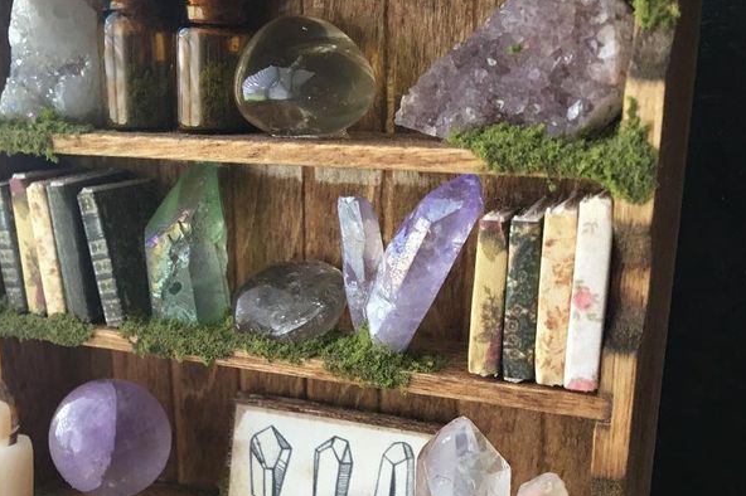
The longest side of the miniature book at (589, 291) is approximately 2.4 cm.
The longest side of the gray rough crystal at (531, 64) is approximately 3.2 cm.
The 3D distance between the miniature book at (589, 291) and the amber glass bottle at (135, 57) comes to 7.5 cm.
